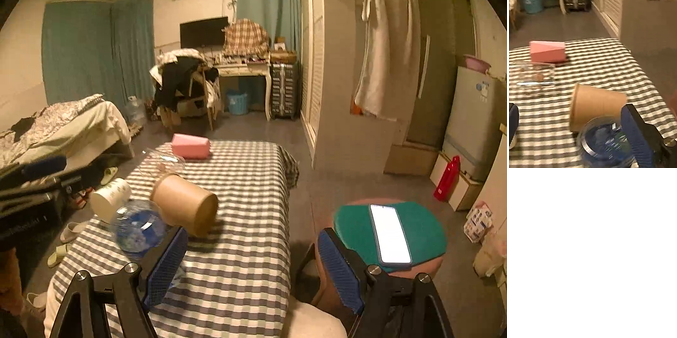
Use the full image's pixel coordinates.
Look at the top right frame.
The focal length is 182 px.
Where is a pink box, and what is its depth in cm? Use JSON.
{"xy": [548, 51], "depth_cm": 48.6}
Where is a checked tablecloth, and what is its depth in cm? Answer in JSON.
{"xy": [547, 167], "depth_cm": 25.5}
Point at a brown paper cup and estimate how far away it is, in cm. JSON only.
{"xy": [595, 104], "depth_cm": 27.2}
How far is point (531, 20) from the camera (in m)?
2.336
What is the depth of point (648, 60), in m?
1.373
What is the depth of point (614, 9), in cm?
159.8
